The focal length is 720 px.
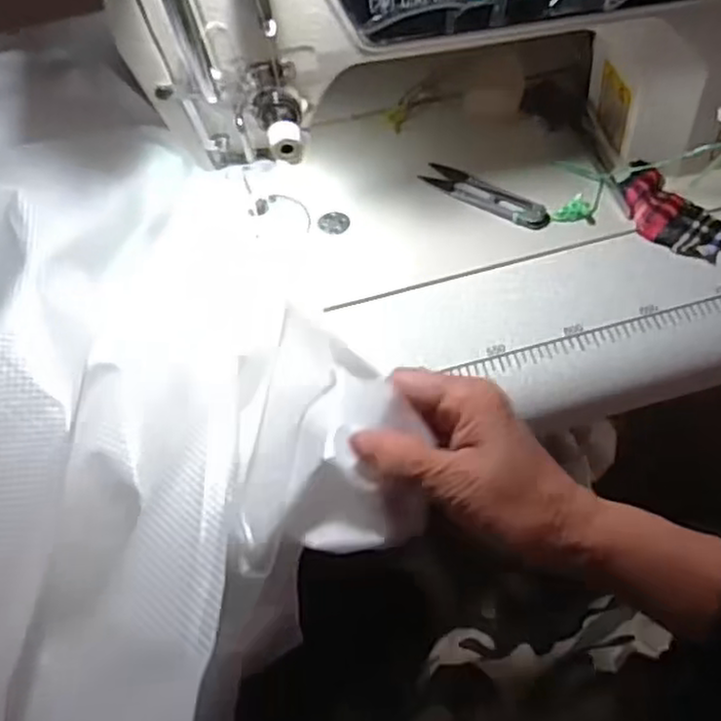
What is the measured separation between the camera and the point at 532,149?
504 millimetres

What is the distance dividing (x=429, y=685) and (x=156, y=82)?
1.327ft

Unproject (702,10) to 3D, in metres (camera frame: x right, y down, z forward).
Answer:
(0.187, -0.192, 0.368)

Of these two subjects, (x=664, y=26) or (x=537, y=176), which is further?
(x=537, y=176)

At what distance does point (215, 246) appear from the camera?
0.47m

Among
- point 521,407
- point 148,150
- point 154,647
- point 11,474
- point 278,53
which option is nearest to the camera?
point 154,647

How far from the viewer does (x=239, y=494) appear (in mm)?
373

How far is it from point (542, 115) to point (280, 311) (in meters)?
0.25

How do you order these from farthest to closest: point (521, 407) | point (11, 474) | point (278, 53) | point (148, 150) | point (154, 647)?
point (148, 150), point (521, 407), point (278, 53), point (11, 474), point (154, 647)

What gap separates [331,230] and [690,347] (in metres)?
0.24

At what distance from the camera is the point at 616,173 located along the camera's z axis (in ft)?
1.55

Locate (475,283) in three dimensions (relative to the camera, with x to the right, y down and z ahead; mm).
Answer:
(74, -49, 450)

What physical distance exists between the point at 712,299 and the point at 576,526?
187 millimetres

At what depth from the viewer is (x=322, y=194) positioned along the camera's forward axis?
512 mm

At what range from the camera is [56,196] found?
39.0 centimetres

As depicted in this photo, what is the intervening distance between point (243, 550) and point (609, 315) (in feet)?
0.81

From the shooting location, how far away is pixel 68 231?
0.38 metres

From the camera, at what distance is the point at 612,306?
42.5cm

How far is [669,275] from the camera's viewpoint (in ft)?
1.40

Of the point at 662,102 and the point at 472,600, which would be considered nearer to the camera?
the point at 662,102

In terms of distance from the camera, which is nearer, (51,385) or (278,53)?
(51,385)

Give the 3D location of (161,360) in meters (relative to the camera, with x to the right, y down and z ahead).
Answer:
(-0.102, 0.000, 0.390)

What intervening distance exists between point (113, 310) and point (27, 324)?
0.06 meters
